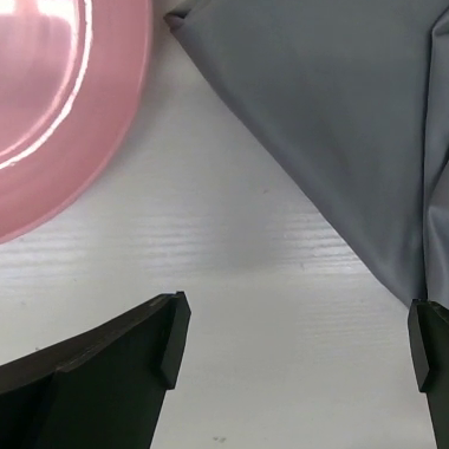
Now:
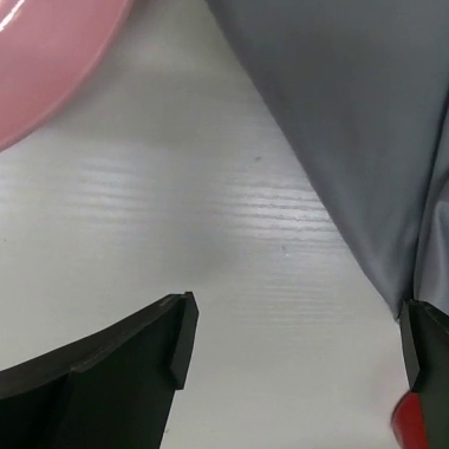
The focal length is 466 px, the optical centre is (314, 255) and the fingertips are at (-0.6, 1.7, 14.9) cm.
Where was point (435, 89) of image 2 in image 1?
[410, 111]
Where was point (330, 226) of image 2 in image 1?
[339, 241]
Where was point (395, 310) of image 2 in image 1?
[414, 312]
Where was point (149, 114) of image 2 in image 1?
[174, 166]
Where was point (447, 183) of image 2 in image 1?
[435, 190]
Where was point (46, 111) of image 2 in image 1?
[93, 175]
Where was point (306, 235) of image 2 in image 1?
[319, 252]
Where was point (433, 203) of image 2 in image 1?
[426, 210]
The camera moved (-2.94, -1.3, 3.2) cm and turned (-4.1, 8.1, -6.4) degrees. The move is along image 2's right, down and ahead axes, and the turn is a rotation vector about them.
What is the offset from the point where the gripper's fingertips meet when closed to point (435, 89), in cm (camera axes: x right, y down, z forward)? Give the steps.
In image 1: (410, 111)
Lens distortion: small
With the camera's turn undone = (410, 111) rotated by (4.1, -8.1, 6.4) degrees = (362, 85)
Disparity in x = 362 − 435 = -73 px
Pixels from centre = 362 − 314 = 48 px
Depth = (focal length × move right − pixels from centre × move ahead) ÷ disparity = (466 × (-2.94) − 48 × 3.2) ÷ (-73) = (-1370.04 − 153.6) ÷ (-73) = -1523.64 ÷ (-73) = 20.9 cm
Right of the camera = (x − centre x) × depth ÷ focal length = (435 − 314) × 20.9 ÷ 466 = 5.4 cm
Down from the camera = (y − centre y) × depth ÷ focal length = (89 − 255) × 20.9 ÷ 466 = -7.4 cm
From the fingertips = (right, down, depth) − fingertips = (5.4, -7.4, 20.9) − (-0.6, 1.7, 14.9) = (6.0, -9.1, 6.0) cm
Between the fingers? no
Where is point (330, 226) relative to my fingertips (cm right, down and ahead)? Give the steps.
In image 1: (339, 241)
Lens distortion: small
With the camera's turn undone = (339, 241) rotated by (4.1, -8.1, 6.4) degrees = (276, 207)
Disparity in x = 276 − 330 = -54 px
Pixels from centre = 276 − 314 = -38 px
Depth = (focal length × move right − pixels from centre × move ahead) ÷ disparity = (466 × (-2.94) − (-38) × 3.2) ÷ (-54) = (-1370.04 − (-121.6)) ÷ (-54) = -1248.44 ÷ (-54) = 23.1 cm
Right of the camera = (x − centre x) × depth ÷ focal length = (330 − 314) × 23.1 ÷ 466 = 0.8 cm
Down from the camera = (y − centre y) × depth ÷ focal length = (226 − 255) × 23.1 ÷ 466 = -1.4 cm
From the fingertips = (right, down, depth) − fingertips = (0.8, -1.4, 23.1) − (-0.6, 1.7, 14.9) = (1.4, -3.1, 8.2) cm
Between the fingers? no
